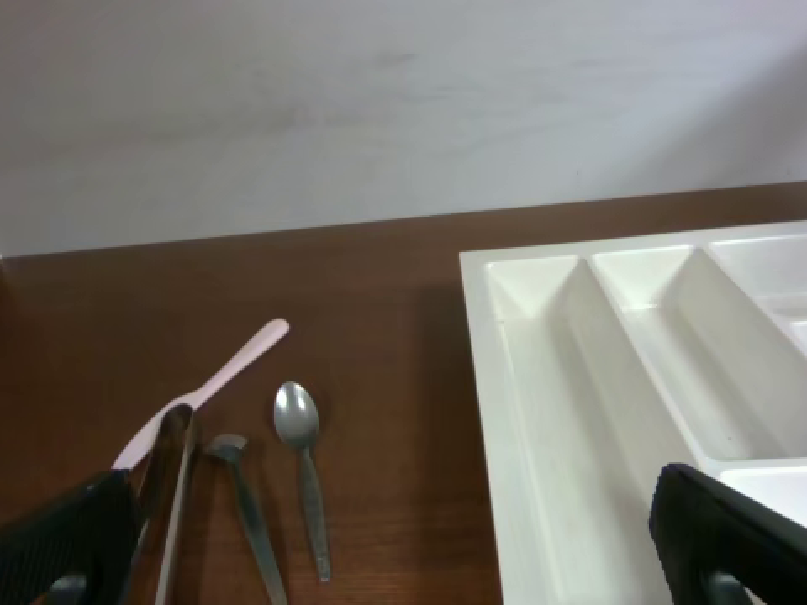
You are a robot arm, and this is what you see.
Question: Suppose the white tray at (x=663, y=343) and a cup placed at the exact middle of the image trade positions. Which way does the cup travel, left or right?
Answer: right

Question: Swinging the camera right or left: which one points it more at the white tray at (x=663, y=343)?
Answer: right

